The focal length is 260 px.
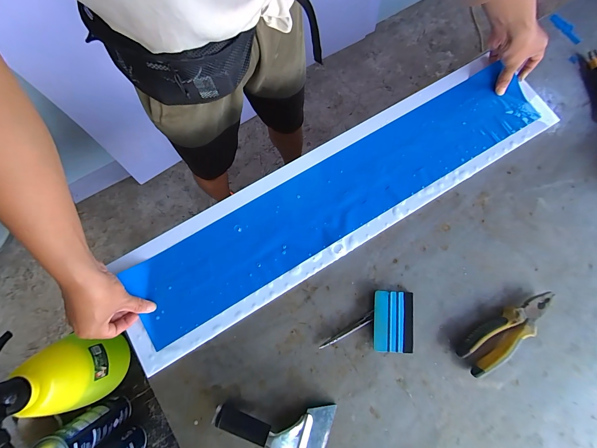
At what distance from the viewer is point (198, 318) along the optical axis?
1.438 ft

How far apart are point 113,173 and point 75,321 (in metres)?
1.132

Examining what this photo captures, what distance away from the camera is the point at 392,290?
17.94 inches

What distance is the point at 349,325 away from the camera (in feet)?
1.453

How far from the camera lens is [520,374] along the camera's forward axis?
1.412 ft

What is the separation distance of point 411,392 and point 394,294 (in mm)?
156

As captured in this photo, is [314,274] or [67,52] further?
[67,52]

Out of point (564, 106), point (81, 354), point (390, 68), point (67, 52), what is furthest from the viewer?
point (390, 68)

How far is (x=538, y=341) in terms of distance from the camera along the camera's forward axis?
444mm

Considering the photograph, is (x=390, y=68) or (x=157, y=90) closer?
(x=157, y=90)

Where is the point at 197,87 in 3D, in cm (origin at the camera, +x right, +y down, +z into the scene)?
(-17.1, -23.0, 43.7)

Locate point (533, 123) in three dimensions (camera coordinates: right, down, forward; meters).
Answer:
(0.461, -0.197, 0.509)

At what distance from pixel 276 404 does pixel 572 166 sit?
690mm

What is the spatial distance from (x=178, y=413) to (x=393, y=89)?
1544 millimetres

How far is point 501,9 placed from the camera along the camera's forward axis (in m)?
0.425

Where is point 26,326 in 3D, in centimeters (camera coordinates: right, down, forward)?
(-116.4, 44.1, 111.1)

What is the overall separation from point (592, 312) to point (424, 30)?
1.596 meters

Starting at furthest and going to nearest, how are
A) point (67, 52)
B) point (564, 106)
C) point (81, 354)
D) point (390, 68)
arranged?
point (390, 68) > point (67, 52) > point (564, 106) > point (81, 354)

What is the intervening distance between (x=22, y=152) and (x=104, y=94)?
112.2 centimetres

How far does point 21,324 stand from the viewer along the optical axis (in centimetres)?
111.6

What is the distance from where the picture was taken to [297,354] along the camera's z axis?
43.1 cm

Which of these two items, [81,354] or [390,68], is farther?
[390,68]

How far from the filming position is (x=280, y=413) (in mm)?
411
